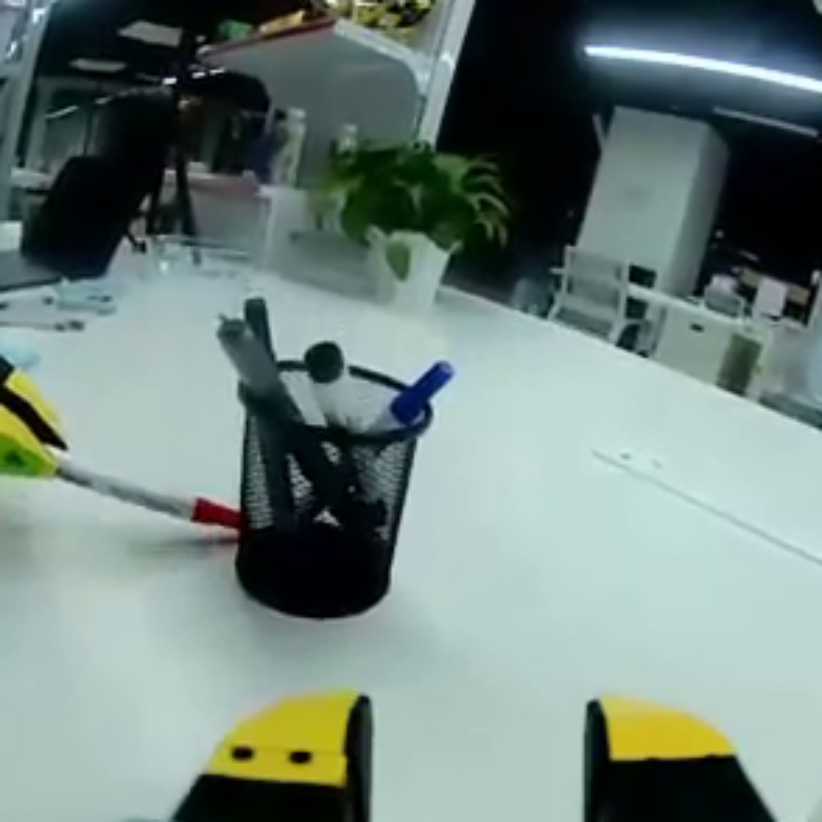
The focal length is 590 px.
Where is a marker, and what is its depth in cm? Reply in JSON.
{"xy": [412, 404], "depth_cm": 26.2}
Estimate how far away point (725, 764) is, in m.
0.073
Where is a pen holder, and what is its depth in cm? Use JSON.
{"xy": [325, 487], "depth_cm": 23.4}
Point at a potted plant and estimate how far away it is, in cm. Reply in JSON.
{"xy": [412, 205], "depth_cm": 93.4}
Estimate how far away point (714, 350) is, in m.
2.975
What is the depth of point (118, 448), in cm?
34.6
